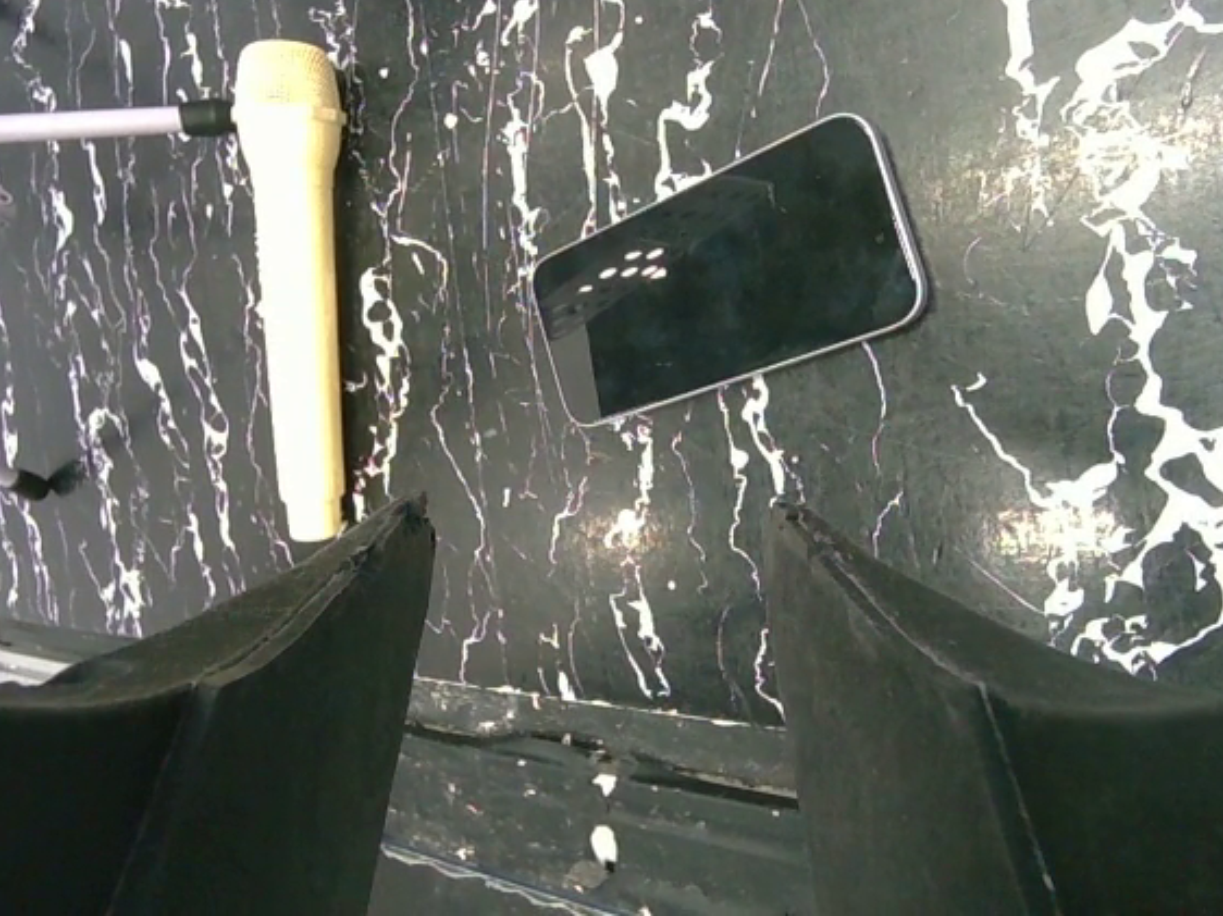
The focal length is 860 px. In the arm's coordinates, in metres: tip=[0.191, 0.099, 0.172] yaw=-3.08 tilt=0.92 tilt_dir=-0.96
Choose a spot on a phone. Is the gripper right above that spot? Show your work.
Phone: at (780, 262)
Spot straight below the gripper: (877, 416)
Error right in the image ~ -0.032 m
Error up in the image ~ 0.051 m
Image right, in the arm's axes = (cos(yaw), sin(yaw)) = (cos(-3.08), sin(-3.08)) = (-0.998, -0.062)
Image up, in the arm's axes = (-sin(yaw), cos(yaw)) = (0.062, -0.998)
Move = error right * image right + error up * image up = -0.032 * (-0.998, -0.062) + 0.051 * (0.062, -0.998) = (0.035, -0.049) m
New position = tip + move = (0.191, 0.099) + (0.035, -0.049) = (0.226, 0.050) m
Distance to move = sqrt(0.035**2 + (-0.049)**2) = 0.060 m
Lined up (within 0.02 m)? 0.060 >= 0.02, so no
